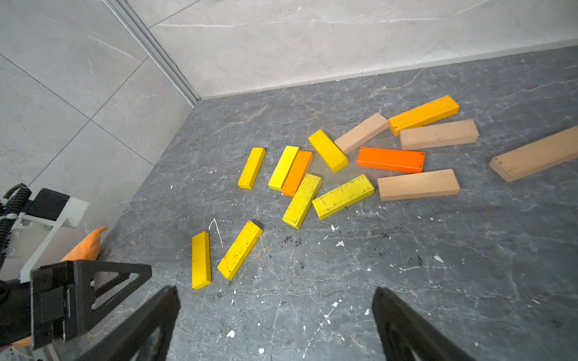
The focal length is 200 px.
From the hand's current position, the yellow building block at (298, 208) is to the right.
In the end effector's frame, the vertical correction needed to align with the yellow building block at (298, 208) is 0.099 metres down.
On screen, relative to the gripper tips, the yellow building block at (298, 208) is higher.
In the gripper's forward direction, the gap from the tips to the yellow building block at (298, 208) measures 0.216 metres.
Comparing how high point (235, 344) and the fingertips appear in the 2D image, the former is lower.
